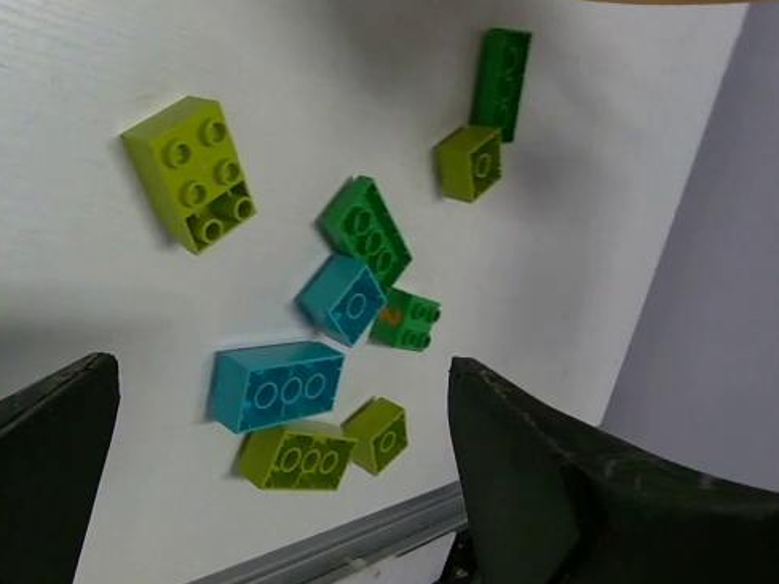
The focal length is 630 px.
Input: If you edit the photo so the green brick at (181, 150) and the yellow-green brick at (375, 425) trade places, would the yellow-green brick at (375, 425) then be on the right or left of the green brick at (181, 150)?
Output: left
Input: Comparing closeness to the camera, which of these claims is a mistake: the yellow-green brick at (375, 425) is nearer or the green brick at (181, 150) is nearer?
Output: the yellow-green brick is nearer
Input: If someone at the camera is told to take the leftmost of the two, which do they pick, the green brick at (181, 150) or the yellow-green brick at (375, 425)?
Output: the green brick
